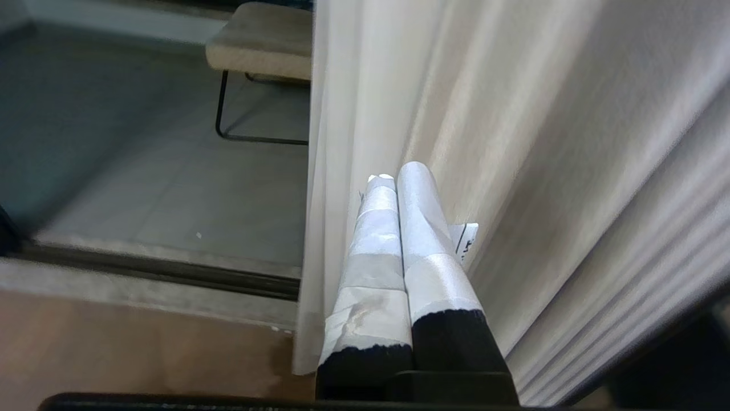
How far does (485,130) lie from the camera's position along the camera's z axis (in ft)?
1.198

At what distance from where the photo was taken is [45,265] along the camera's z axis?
1.065 metres

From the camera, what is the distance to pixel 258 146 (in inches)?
63.83

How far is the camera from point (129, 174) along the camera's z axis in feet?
4.644

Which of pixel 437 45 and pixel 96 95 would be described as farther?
pixel 96 95

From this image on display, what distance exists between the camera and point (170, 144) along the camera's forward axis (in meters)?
1.564

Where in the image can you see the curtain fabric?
(513, 115)

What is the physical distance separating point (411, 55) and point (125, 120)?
5.699 ft

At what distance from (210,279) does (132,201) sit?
496mm

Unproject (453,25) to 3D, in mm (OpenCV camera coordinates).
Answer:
(76, -156, 313)

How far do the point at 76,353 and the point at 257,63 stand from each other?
109.2 cm

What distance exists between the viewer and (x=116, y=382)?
88.8cm

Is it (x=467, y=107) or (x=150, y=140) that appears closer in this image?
(x=467, y=107)

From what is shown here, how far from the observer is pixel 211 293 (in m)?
1.078

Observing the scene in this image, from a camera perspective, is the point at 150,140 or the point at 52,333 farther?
the point at 150,140

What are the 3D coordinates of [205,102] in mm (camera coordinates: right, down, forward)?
(-794, -519, 1810)

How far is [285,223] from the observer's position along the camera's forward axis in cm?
133.9

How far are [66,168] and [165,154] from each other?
1.150 feet
